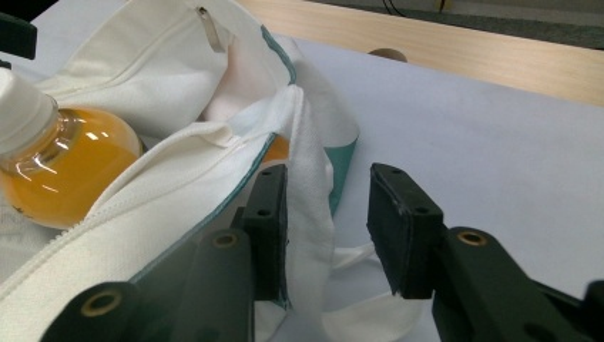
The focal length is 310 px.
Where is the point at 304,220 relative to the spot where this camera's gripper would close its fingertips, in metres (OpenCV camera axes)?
(-0.008, 0.012, 0.004)

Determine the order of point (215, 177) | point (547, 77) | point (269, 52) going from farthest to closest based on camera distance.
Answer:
1. point (547, 77)
2. point (269, 52)
3. point (215, 177)

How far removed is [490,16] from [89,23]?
5.161 feet

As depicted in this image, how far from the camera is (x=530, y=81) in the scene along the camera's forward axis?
0.30m

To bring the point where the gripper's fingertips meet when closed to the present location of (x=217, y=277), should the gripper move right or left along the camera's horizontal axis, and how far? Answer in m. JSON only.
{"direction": "left", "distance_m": 0.025}

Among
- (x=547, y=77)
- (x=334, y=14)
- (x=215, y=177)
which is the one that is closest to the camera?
(x=215, y=177)

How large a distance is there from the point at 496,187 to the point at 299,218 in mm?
188

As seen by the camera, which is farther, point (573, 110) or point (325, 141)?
point (573, 110)

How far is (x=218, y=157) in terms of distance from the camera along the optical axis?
0.440 ft

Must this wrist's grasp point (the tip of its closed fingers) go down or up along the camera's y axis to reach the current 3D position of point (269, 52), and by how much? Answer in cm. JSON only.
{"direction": "up", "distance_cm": 7.8}

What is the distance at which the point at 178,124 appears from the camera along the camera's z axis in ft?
0.69

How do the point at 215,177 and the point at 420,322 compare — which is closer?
the point at 215,177

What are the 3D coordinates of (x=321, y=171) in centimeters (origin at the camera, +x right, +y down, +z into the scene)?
(0.8, 0.0, 12.1)

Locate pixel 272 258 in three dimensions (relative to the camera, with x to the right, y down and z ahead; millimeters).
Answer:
(-7, 21, 75)

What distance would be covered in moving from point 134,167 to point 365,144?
0.645 ft

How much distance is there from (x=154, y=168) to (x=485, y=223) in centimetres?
21.6

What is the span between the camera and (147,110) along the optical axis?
20.1cm

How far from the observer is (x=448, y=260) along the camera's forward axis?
2.67 inches

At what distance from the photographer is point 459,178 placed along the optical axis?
0.24 meters

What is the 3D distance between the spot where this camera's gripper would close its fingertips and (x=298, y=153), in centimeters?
1.7

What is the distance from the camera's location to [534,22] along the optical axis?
133.7 centimetres

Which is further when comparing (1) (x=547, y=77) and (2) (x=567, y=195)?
(1) (x=547, y=77)

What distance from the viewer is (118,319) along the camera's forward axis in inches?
2.02

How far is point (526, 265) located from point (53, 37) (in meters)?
0.61

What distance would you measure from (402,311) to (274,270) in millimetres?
140

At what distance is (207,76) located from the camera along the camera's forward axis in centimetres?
21.4

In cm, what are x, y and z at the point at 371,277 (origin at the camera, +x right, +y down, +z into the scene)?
(4.8, 7.4, 21.4)
